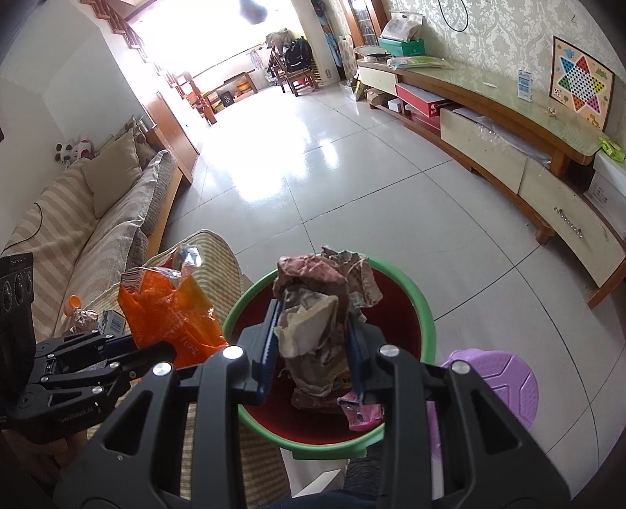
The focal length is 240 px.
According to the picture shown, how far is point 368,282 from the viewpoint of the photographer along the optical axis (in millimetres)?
141

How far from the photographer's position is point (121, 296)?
0.129m

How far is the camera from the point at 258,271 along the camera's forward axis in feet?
3.052

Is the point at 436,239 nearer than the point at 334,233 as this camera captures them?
Yes

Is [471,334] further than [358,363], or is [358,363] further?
[471,334]

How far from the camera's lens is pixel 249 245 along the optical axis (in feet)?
3.426

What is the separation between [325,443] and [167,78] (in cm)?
316.3

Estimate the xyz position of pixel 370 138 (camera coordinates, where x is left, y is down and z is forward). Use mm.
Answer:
(-352, -641, 1306)

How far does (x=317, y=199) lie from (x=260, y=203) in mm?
323

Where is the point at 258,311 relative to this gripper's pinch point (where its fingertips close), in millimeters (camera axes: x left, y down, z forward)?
(73, 52, 185)

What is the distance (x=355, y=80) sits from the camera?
1.748m

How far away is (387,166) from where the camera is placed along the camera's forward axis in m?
1.083

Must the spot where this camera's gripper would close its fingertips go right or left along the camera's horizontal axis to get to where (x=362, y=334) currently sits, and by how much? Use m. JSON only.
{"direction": "right", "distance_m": 0.020}

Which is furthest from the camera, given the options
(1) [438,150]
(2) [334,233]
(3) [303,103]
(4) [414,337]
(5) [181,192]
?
(3) [303,103]

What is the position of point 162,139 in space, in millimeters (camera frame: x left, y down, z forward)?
(1145, -812, 1456)

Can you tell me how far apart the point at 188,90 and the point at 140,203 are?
2.795m

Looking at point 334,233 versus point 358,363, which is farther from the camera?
point 334,233

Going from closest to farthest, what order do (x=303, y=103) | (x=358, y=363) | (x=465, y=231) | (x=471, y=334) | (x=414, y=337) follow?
(x=358, y=363), (x=414, y=337), (x=471, y=334), (x=465, y=231), (x=303, y=103)

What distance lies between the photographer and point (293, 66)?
219.0 centimetres

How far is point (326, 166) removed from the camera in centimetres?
124.2

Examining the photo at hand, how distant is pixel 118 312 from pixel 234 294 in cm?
26.8

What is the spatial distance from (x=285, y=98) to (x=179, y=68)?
6.046ft

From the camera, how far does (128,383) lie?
102 millimetres

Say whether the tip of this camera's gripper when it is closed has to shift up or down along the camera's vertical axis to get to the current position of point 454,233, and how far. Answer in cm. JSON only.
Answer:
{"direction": "up", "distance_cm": 8.1}

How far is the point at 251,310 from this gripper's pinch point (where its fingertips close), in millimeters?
202

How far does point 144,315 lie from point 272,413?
0.204 m

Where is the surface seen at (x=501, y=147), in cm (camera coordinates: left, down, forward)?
(-67.6, -35.0, 60.2)
